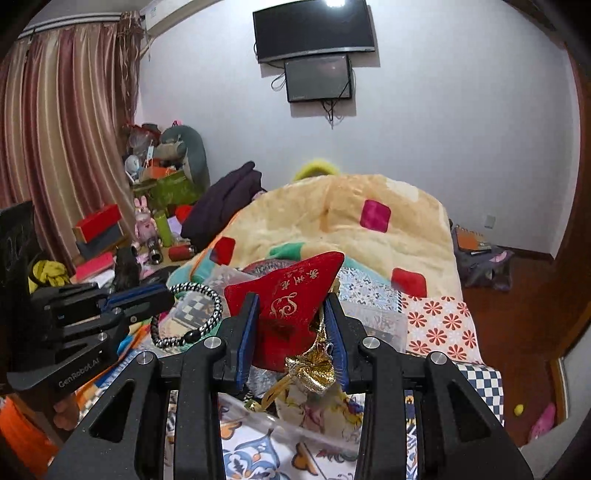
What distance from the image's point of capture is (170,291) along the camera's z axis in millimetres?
157

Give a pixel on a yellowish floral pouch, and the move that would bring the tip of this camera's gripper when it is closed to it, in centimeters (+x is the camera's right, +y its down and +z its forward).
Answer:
(318,405), offset (2.4, 10.2, 3.1)

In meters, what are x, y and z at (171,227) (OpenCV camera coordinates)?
(-0.611, -0.093, 1.083)

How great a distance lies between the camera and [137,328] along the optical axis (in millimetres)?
490

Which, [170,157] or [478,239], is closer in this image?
[478,239]

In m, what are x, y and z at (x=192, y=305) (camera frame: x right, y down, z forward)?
(-0.162, 0.102, 0.353)

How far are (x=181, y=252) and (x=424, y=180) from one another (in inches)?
55.91

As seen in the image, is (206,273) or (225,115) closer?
(206,273)

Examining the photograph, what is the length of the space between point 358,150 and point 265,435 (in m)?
1.438

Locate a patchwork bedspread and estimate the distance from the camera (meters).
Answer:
(440, 325), 0.338 meters

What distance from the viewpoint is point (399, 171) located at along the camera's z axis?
1259 millimetres

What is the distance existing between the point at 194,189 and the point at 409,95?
165.4cm

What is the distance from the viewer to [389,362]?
0.064 m

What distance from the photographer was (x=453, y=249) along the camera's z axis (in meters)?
0.553

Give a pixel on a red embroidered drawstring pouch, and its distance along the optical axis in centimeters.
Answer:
(292, 292), 11.3 centimeters

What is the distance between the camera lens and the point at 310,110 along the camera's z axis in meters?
1.251

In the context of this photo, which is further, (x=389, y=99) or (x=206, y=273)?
(x=389, y=99)

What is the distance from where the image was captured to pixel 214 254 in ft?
2.217

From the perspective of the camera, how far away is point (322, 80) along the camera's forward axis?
1056mm

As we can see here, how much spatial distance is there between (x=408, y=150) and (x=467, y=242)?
2.142ft
